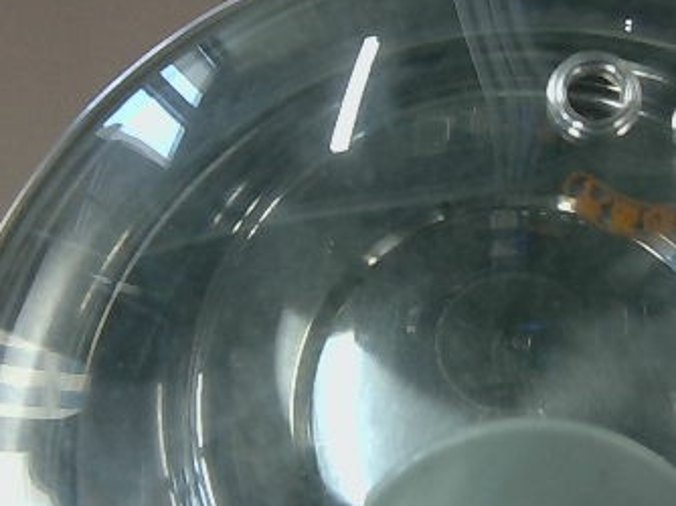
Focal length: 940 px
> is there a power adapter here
no
> What distance separates the point at 9,328 from the camera, in cm? Answer in a sentence.
From the viewpoint of this photo, the point at 9,328 is 19.8 centimeters away.
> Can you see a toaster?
no
> Find the lid. Give the pixel, then the depth in cm.
470,260, 27.2 centimeters
> Is the point at 517,387 out past 12 centimeters from the camera?
yes
